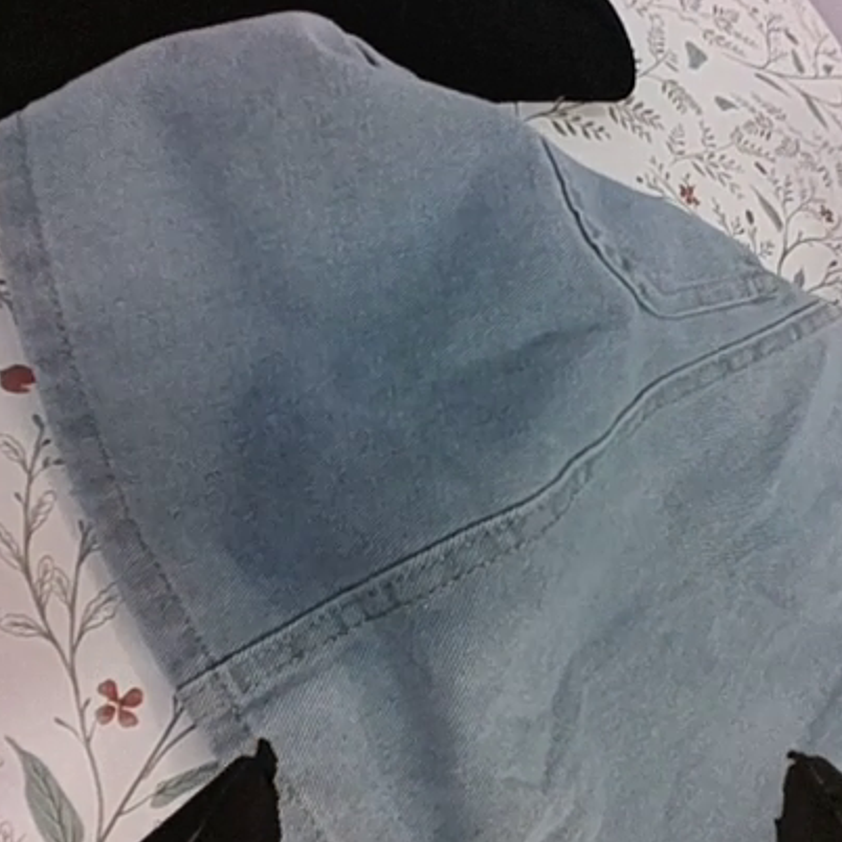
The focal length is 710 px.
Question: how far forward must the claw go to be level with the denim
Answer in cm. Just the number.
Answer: 13.8

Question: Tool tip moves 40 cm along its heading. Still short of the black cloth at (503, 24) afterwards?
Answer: No.

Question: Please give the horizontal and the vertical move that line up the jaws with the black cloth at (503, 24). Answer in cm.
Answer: left by 1.2, then up by 13.4

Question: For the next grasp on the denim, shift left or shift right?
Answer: left

